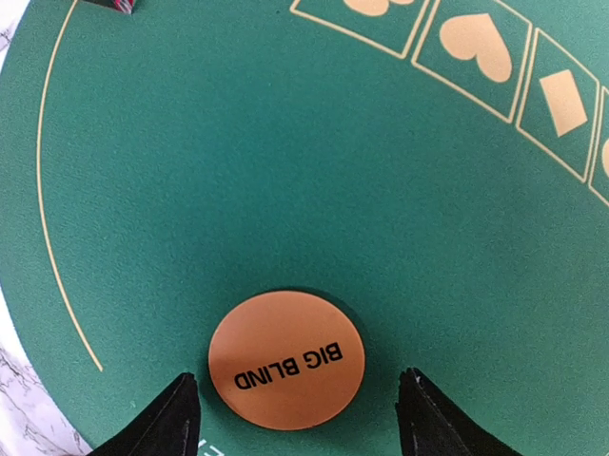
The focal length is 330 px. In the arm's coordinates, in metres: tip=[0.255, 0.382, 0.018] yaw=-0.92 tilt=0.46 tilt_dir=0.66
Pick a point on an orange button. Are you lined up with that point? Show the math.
Orange button: pixel (288, 358)
Spot straight below the gripper: (300, 391)
Offset right in the image: about -0.004 m
Offset up in the image: about 0.012 m
Image right, in the arm's axes = (cos(yaw), sin(yaw)) = (cos(-0.92), sin(-0.92)) = (0.606, -0.796)
Image up, in the arm's axes = (-sin(yaw), cos(yaw)) = (0.796, 0.606)
Move = offset right * image right + offset up * image up = -0.004 * (0.606, -0.796) + 0.012 * (0.796, 0.606) = (0.007, 0.010) m
New position = tip + move = (0.255, 0.382) + (0.007, 0.010) = (0.262, 0.392) m
Length of the move = sqrt(0.007^2 + 0.010^2) = 0.012 m
Lined up (within 0.02 m)? 0.012 < 0.02, so yes
